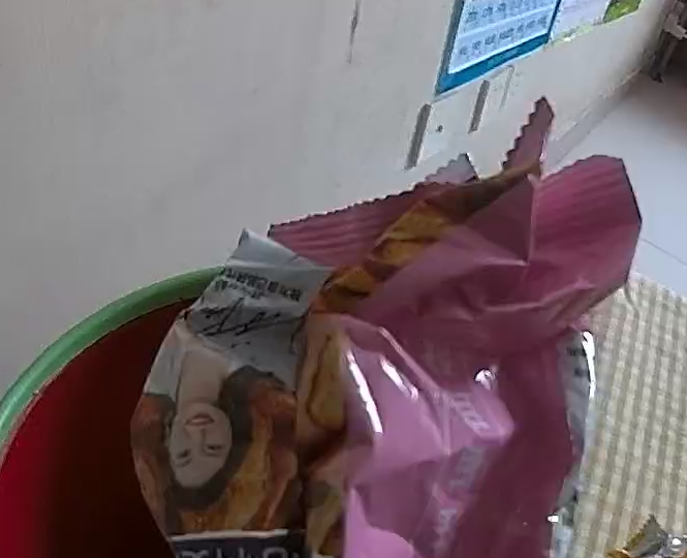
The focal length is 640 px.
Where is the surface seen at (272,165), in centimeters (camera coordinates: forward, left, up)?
(52.8, 6.0, 9.6)

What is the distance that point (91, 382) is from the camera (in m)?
0.308

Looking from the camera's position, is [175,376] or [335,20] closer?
[175,376]

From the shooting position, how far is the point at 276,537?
77 millimetres

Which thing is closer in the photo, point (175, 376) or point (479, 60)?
point (175, 376)

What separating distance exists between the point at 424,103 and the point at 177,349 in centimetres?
67.4

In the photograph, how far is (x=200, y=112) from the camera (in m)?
0.422

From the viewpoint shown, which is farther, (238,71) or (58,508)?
(238,71)

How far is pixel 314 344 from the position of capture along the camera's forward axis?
0.084 meters

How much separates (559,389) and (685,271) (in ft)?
4.475

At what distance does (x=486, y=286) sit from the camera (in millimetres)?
89

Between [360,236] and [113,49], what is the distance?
295 mm

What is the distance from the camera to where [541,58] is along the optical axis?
3.334 feet

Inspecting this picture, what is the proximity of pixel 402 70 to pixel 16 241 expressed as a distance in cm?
43.2

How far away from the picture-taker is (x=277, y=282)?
0.319ft

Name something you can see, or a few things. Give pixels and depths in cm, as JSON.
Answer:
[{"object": "pink wrapper", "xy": [448, 475], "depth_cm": 8.0}]

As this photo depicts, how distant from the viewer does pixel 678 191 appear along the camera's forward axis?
152.6cm

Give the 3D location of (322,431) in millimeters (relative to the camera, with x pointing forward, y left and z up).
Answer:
(79, 3, -19)
